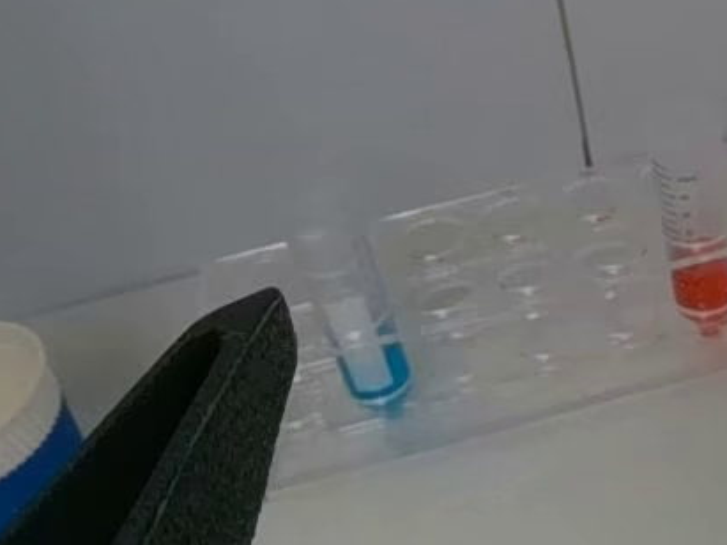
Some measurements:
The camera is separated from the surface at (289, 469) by 20.7 in.
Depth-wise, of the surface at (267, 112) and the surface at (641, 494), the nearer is the surface at (641, 494).
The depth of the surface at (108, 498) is 3.7 in.
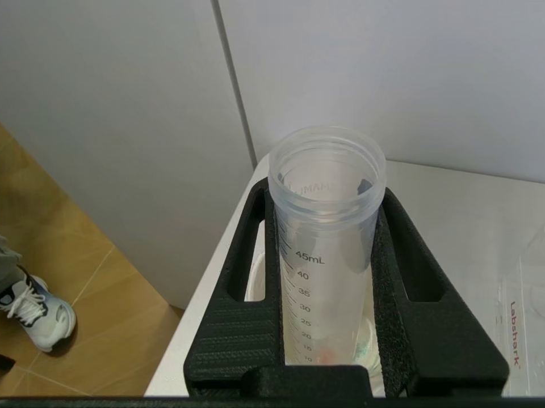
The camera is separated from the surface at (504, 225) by 10.7 in.
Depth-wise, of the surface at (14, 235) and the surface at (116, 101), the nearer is the surface at (116, 101).
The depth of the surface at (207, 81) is 13.3 in.
